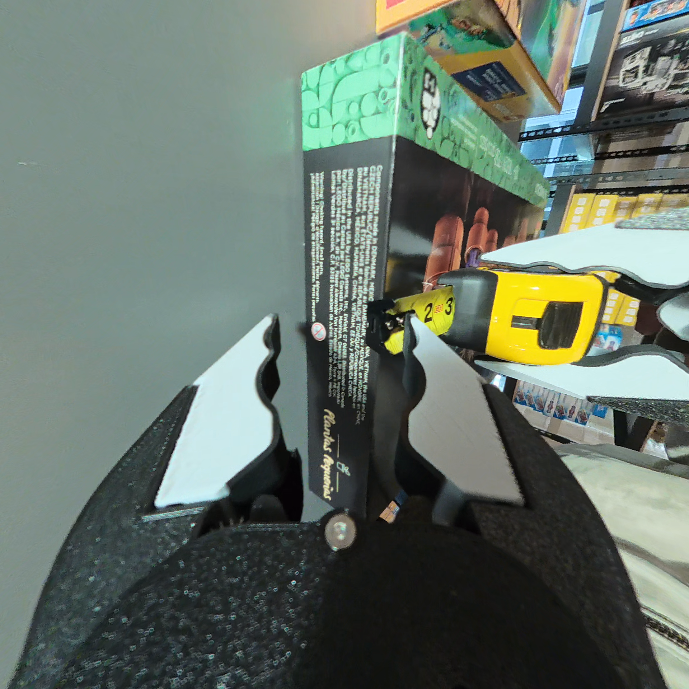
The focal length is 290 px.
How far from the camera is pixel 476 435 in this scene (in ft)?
0.244

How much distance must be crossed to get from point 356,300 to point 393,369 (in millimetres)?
45

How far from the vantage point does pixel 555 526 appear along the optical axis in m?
0.056

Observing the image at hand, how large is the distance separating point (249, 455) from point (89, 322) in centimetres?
8.3

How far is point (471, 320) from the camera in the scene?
167mm

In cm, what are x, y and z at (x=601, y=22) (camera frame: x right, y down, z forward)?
(90.4, -113.1, 101.5)

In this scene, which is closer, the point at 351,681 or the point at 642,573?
the point at 351,681

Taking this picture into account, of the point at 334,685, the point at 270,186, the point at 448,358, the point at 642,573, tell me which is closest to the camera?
the point at 334,685

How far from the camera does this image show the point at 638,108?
3.434 feet

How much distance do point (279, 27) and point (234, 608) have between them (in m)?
0.194

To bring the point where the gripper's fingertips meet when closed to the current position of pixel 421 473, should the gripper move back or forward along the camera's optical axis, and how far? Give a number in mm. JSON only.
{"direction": "back", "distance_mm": 83}

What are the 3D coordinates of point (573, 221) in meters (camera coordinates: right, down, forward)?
(0.951, -0.511, 1.199)

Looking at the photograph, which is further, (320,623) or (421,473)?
(421,473)

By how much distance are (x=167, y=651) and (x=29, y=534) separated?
114mm

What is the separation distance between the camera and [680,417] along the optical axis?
0.473ft

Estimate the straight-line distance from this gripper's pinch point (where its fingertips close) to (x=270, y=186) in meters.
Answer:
0.073

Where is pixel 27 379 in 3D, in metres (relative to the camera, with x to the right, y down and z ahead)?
(-0.103, 0.011, 0.094)

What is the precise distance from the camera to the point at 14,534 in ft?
0.333

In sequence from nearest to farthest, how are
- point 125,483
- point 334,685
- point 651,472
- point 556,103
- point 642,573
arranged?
point 334,685 → point 125,483 → point 642,573 → point 556,103 → point 651,472

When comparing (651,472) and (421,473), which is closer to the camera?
(421,473)

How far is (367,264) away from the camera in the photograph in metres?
0.138

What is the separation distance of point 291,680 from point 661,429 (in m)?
1.928

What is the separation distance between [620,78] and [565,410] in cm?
137.1

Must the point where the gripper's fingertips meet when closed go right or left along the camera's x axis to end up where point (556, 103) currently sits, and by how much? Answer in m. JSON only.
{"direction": "right", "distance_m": 0.206}

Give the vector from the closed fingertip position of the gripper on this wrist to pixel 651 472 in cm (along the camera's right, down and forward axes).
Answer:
(32.3, 14.9, 15.1)

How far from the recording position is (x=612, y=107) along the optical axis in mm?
1085

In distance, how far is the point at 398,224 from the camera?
0.131 m
